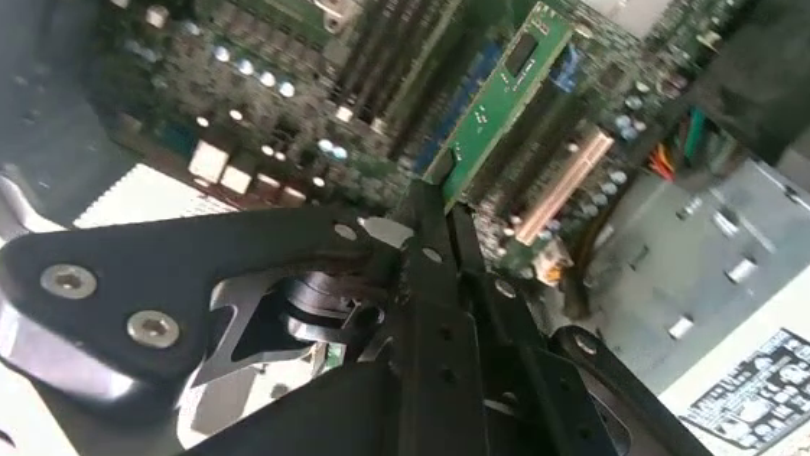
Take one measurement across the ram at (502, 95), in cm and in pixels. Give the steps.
Physical size ≈ 5.7 cm
Edges: (443, 186), (558, 13)
Size in the image = √((558 - 443)² + (186 - 13)²) = 208 px
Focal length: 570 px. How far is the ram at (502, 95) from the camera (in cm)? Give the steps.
Depth = focal length · physical size / size in the image = 570 · 5.7 / 208 = 15.6 cm
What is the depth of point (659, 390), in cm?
26.9
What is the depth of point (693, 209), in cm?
30.4
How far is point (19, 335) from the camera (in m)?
0.068
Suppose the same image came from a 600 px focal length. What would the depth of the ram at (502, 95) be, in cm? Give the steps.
Depth = focal length · physical size / size in the image = 600 · 5.7 / 208 = 16.4 cm
